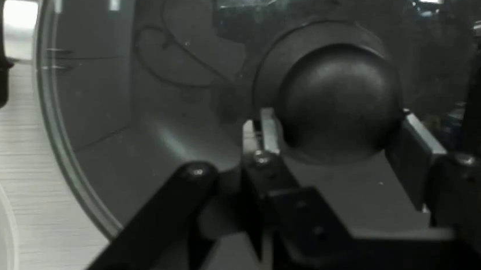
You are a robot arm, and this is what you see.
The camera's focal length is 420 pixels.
[request] Camera-to-dark round knob at pixel column 338, row 102 range?
[reply] 6.1 inches
[request] Let me know whether the dark round knob at pixel column 338, row 102 exceeds 1 inch in width. (yes/no)
[reply] Yes
